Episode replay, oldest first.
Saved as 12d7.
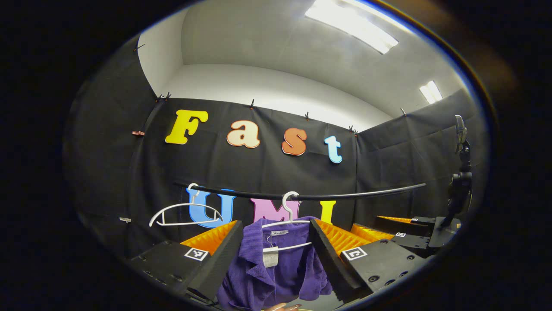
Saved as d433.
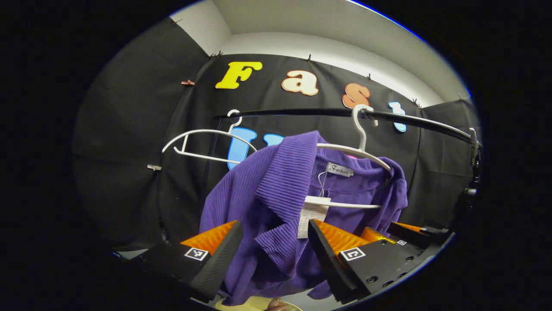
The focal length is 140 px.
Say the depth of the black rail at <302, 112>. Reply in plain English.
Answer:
From where the picture was taken, the black rail at <302, 112> is about 10.4 inches away.
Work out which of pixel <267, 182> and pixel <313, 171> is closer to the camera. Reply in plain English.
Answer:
Of pixel <267, 182> and pixel <313, 171>, the shallower in depth is pixel <267, 182>.
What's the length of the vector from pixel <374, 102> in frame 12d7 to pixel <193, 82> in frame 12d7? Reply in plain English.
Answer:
Pixel <193, 82> in frame 12d7 lies at a distance from pixel <374, 102> in frame 12d7 of about 125.4 inches.
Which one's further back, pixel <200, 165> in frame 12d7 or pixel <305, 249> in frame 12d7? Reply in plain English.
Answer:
Checking pixel <200, 165> in frame 12d7 against pixel <305, 249> in frame 12d7, the farther from the camera turns out to be pixel <200, 165> in frame 12d7.
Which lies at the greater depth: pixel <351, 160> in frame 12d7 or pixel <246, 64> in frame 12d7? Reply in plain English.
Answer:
Of pixel <351, 160> in frame 12d7 and pixel <246, 64> in frame 12d7, the more distant from the viewpoint is pixel <246, 64> in frame 12d7.
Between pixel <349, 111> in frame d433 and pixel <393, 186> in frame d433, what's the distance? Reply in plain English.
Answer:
Taking depth into account, pixel <349, 111> in frame d433 and pixel <393, 186> in frame d433 are 7.0 inches apart.
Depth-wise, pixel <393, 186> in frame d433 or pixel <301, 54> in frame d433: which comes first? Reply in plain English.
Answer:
Of pixel <393, 186> in frame d433 and pixel <301, 54> in frame d433, nearest the camera position is pixel <393, 186> in frame d433.
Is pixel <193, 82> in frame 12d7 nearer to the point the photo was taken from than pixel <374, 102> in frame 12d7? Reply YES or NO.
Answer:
YES
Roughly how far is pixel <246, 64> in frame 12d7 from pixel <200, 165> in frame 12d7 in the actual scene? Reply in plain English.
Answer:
The vector from pixel <246, 64> in frame 12d7 to pixel <200, 165> in frame 12d7 has a length of 85.2 inches.
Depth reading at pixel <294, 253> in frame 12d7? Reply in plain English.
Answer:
Seen from the camera, pixel <294, 253> in frame 12d7 lies at a depth of 12.6 inches.
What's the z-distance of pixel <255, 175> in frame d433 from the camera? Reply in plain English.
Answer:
Measured from the camera, pixel <255, 175> in frame d433 is 7.7 inches away.
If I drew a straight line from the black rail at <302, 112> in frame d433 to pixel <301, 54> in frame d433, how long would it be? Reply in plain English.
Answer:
The segment joining the black rail at <302, 112> in frame d433 and pixel <301, 54> in frame d433 has a length of 38.0 inches.
